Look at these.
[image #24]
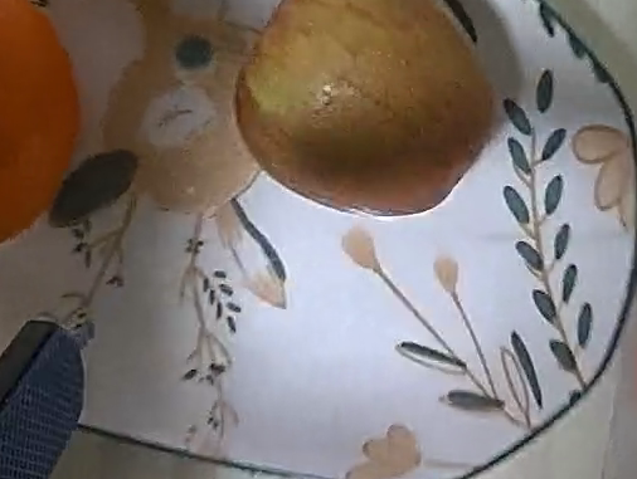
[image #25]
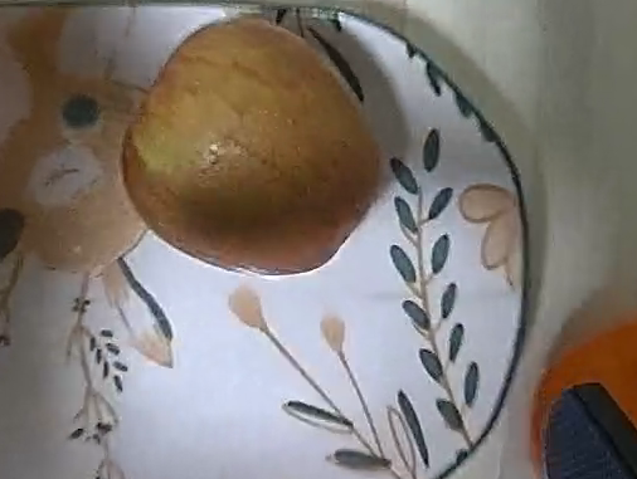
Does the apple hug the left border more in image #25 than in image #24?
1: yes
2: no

1

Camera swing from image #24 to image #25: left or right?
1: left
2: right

2

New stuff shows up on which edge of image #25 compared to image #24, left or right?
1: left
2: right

2

